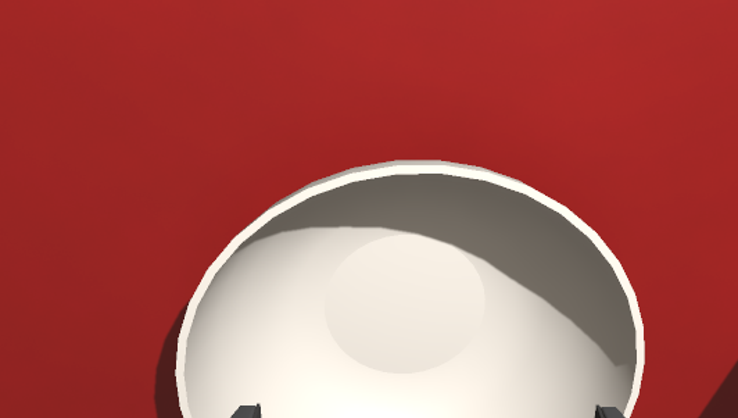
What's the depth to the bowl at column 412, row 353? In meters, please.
0.357 meters

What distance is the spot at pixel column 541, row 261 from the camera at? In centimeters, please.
32.3 centimeters

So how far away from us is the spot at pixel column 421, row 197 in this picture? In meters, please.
0.317 meters

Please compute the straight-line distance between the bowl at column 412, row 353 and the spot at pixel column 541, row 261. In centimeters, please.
7.5 centimeters

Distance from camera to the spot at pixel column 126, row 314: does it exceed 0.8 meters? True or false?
false

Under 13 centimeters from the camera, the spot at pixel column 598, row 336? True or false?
false

